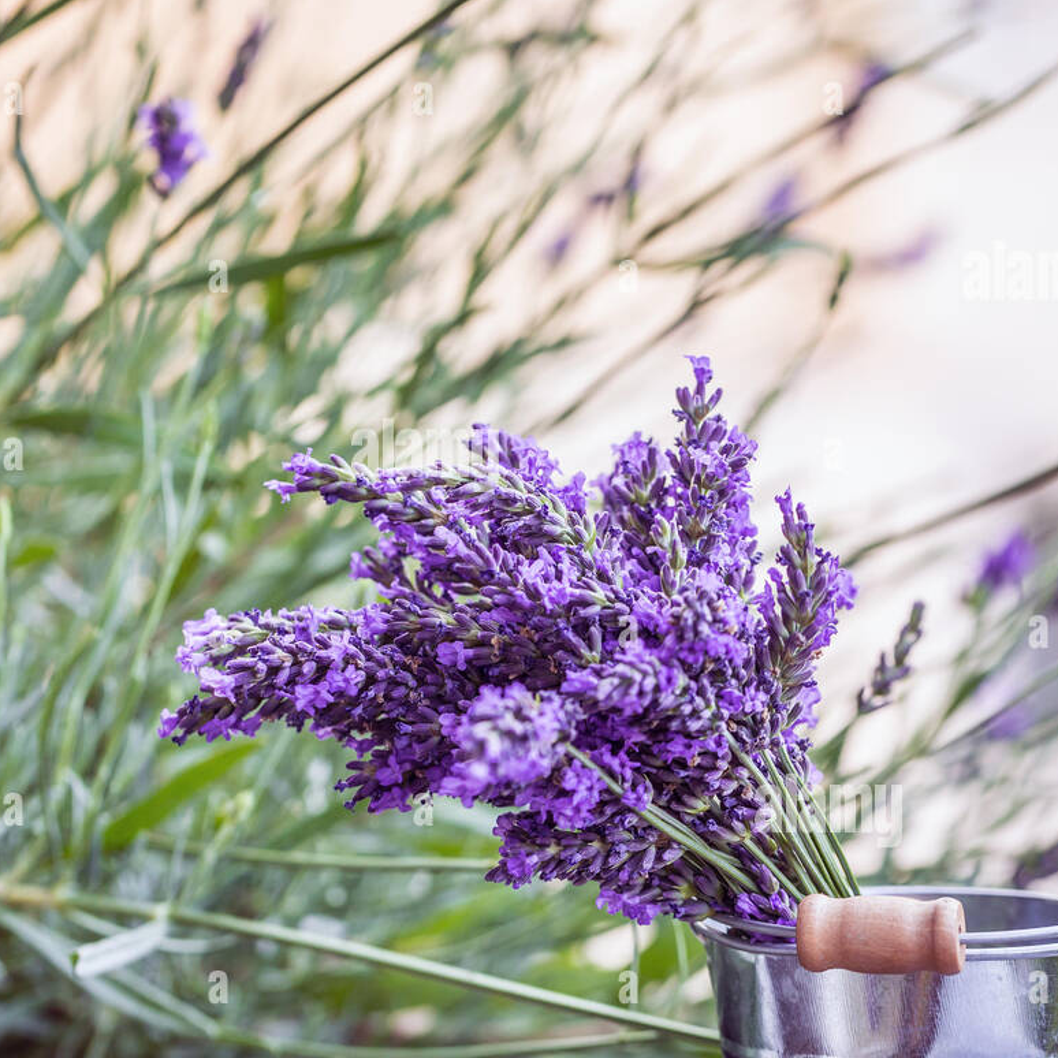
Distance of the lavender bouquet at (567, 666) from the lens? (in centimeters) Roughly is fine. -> 37 cm.
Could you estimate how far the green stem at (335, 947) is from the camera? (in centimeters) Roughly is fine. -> 43 cm.
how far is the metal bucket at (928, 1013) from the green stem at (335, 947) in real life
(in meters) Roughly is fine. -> 0.13 m.
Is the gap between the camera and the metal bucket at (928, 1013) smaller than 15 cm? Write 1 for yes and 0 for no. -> 0
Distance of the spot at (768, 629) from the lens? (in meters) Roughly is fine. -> 0.38 m.
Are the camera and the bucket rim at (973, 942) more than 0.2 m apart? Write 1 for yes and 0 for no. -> 1
